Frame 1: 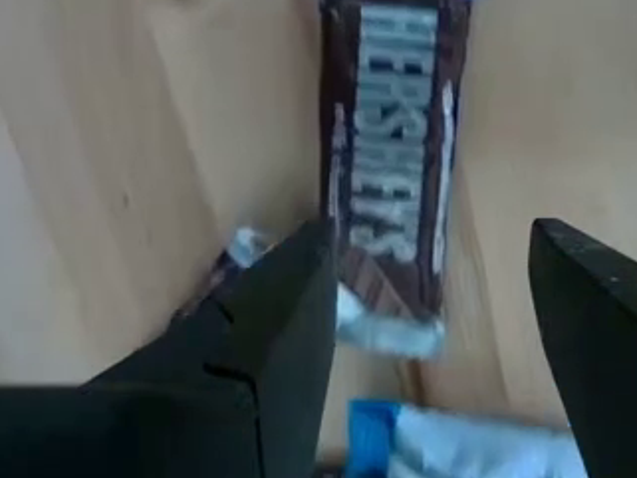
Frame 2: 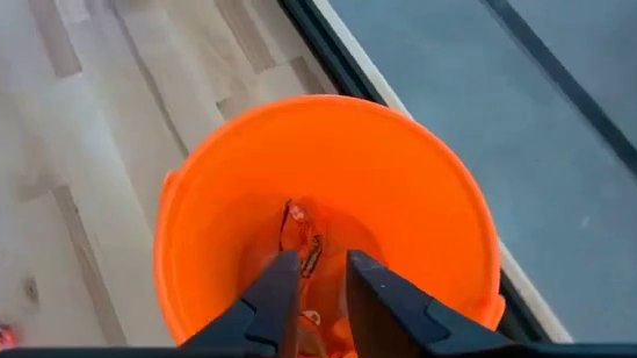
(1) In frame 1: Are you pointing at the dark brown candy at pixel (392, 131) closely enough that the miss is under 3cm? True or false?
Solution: True.
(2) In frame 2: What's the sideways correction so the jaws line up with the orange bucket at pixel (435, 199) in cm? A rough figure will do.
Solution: Laterally, the orange bucket at pixel (435, 199) lies away from the gripper tips by 6cm to the right.
